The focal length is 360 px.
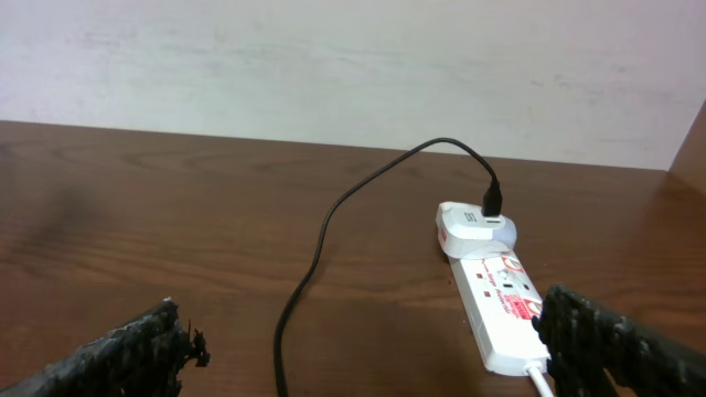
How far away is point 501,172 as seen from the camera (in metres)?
0.578

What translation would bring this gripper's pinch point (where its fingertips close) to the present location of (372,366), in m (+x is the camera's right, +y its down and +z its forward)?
(0.017, 0.093, 0.174)

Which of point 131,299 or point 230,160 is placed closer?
point 131,299

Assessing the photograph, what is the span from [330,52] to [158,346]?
1.747ft

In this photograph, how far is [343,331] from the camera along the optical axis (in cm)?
29.4

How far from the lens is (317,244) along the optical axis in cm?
39.0

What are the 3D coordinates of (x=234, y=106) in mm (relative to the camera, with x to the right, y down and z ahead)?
(-192, -151, 596)

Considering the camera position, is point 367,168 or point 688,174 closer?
point 367,168

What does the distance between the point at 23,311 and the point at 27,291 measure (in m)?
0.025

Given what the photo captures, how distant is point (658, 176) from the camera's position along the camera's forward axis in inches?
23.79

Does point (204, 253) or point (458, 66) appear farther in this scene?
point (458, 66)

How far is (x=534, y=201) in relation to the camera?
1.650ft

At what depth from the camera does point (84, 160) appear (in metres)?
0.515

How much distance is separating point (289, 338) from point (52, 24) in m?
0.605

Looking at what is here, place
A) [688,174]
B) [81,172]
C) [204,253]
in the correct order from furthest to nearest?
1. [688,174]
2. [81,172]
3. [204,253]

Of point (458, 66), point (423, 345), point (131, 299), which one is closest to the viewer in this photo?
point (423, 345)

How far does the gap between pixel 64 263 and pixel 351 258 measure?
0.907ft

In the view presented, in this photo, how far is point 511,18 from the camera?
51.7 cm

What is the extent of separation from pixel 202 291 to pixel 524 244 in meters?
0.349

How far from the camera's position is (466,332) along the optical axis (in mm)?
301

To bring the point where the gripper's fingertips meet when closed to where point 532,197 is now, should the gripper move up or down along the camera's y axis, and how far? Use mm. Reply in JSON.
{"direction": "up", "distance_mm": 34}

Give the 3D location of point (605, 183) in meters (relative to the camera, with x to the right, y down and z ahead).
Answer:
(0.409, -0.021, 0.568)

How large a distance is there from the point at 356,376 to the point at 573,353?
212 millimetres

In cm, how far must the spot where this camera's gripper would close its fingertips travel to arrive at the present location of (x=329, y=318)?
22.3

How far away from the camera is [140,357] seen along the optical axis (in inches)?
3.00

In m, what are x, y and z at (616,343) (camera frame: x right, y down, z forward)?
(0.048, 0.026, 0.063)

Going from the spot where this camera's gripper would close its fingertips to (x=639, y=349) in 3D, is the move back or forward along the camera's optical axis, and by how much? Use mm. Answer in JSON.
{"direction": "back", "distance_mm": 36}
